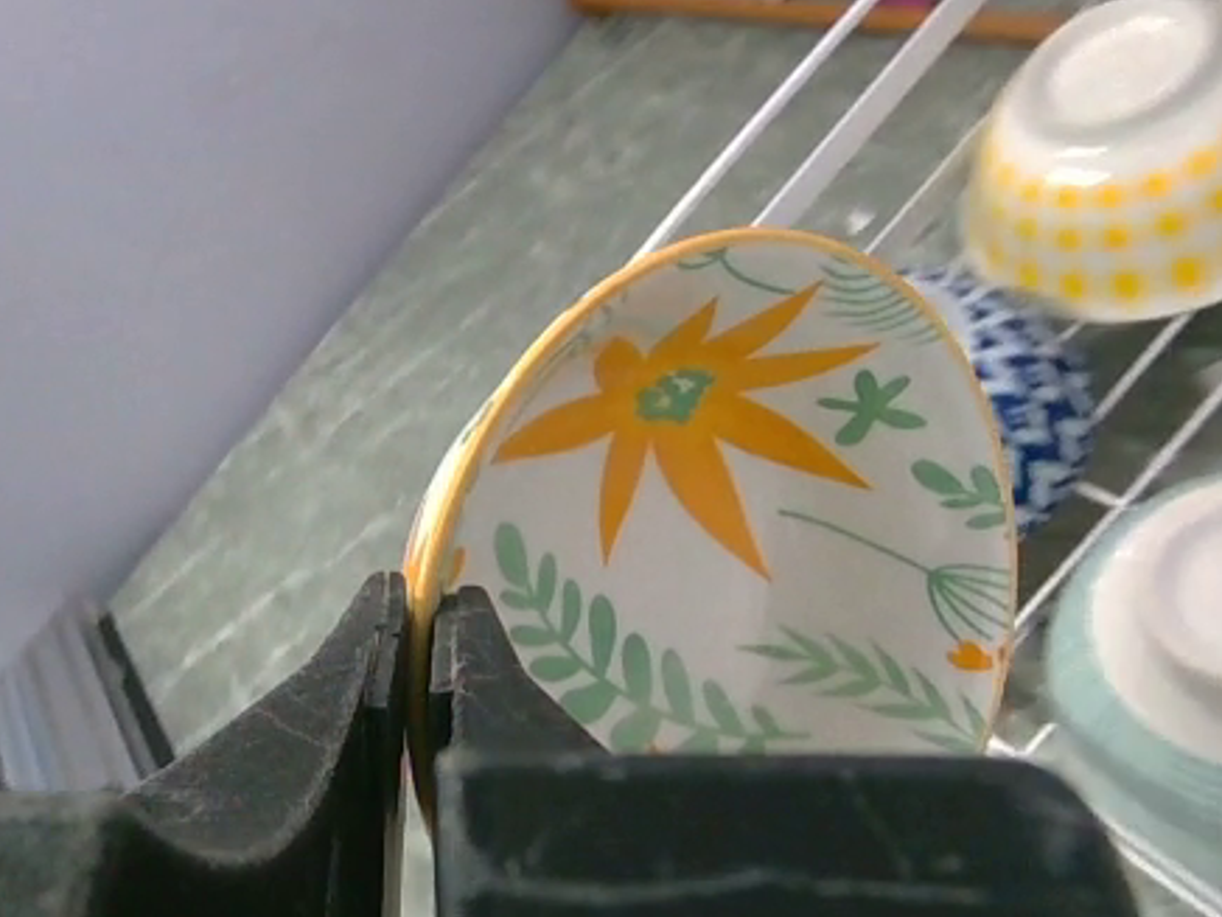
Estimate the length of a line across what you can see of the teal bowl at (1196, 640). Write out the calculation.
Actual size ≈ 9.3 cm
Edges: (1196, 480), (1196, 873)
Size in pixels = 873 - 480 = 393 px
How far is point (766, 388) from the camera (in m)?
0.184
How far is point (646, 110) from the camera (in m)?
0.663
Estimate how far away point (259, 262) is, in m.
0.747
